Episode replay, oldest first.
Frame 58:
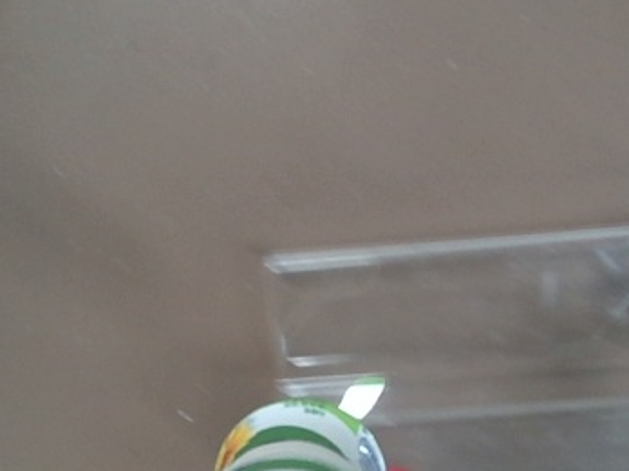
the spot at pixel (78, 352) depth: 45.5 centimetres
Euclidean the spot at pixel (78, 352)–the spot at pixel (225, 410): 10.3 centimetres
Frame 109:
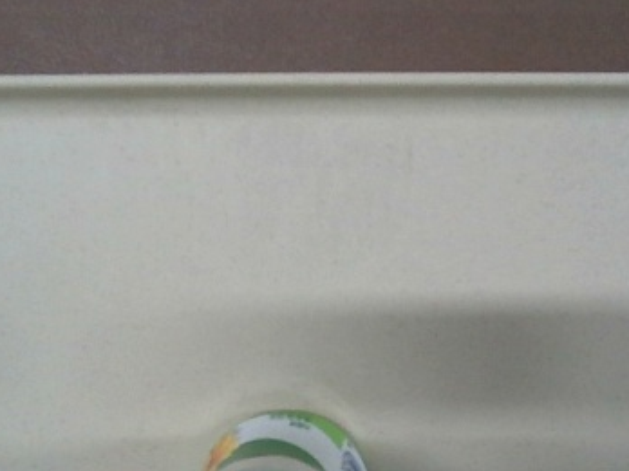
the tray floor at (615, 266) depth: 20.4 centimetres
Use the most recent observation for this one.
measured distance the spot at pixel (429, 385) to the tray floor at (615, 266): 6.6 centimetres
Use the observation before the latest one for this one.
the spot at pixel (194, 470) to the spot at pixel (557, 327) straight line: 25.3 centimetres
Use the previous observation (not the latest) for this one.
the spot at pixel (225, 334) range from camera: 44.5 centimetres
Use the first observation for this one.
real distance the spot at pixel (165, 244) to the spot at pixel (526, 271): 22.6 centimetres
